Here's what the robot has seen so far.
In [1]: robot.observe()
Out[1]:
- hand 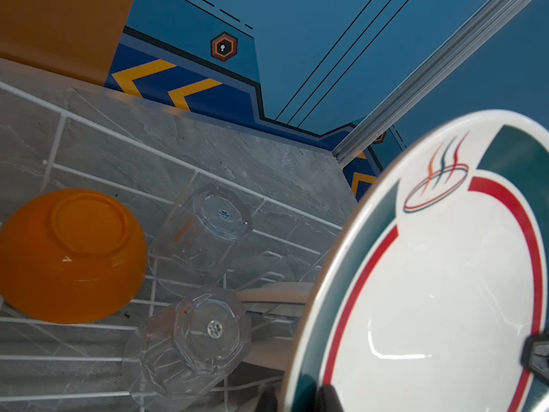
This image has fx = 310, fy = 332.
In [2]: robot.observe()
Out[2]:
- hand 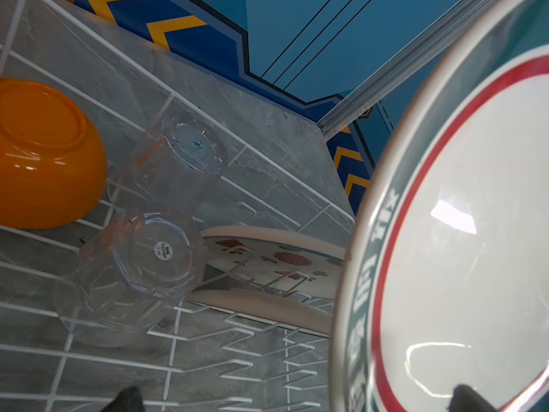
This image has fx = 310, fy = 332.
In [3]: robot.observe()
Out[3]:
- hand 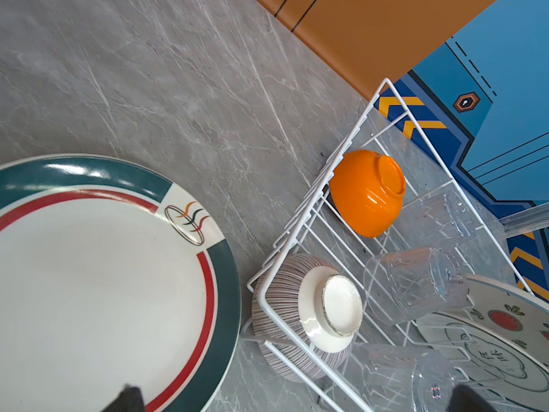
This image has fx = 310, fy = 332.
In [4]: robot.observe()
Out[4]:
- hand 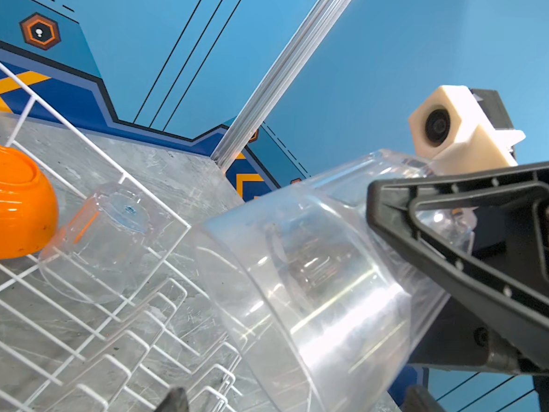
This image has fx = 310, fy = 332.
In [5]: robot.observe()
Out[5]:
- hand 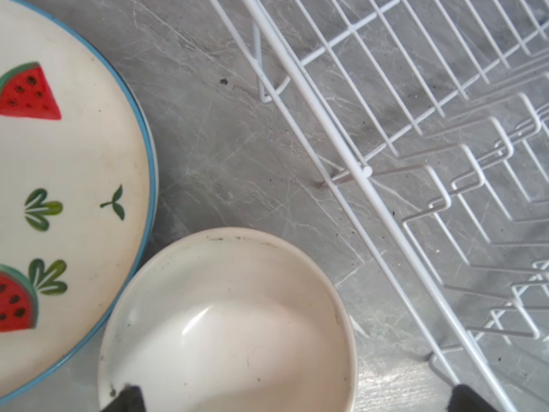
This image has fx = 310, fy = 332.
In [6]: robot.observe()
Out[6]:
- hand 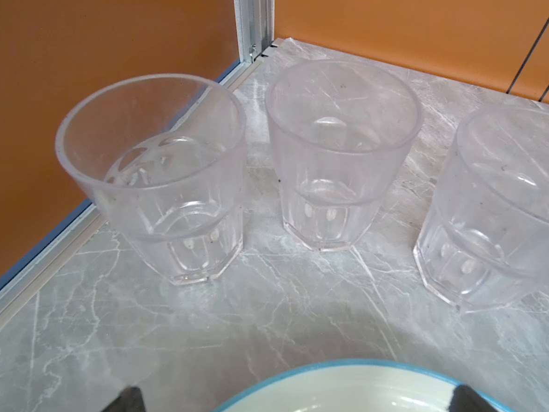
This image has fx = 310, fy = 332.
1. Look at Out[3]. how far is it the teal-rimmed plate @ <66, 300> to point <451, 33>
~611 millimeters
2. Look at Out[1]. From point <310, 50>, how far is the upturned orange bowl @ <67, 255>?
~493 millimeters
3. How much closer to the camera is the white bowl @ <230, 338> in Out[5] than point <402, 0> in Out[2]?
422 millimeters
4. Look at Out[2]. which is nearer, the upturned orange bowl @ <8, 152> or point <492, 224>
Point <492, 224>
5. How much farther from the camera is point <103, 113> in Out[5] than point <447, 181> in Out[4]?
89 millimeters
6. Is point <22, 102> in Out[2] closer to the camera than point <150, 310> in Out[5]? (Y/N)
N
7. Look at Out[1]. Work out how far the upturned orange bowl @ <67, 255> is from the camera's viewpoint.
~250 millimeters
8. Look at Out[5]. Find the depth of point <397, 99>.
~255 millimeters
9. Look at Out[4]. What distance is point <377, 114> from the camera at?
~699 millimeters
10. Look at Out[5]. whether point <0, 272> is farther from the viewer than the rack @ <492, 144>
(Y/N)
N
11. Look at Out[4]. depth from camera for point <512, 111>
~568 millimeters
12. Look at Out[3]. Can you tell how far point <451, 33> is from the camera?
~507 millimeters
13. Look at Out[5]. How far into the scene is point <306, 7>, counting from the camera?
~258 millimeters
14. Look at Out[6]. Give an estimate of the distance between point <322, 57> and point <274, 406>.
~373 millimeters
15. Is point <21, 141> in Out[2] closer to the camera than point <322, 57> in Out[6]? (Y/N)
Y
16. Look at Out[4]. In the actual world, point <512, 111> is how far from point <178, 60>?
~642 millimeters
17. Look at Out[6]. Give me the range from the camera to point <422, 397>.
~118 millimeters
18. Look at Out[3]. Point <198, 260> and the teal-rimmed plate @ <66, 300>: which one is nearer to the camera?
The teal-rimmed plate @ <66, 300>
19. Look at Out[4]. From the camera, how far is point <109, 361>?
~322 millimeters
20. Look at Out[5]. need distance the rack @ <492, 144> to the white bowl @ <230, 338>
~262 millimeters
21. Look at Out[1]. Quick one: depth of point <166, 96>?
~547 millimeters
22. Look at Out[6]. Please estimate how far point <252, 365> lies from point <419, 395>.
~87 millimeters
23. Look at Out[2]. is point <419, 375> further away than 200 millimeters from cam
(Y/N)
N
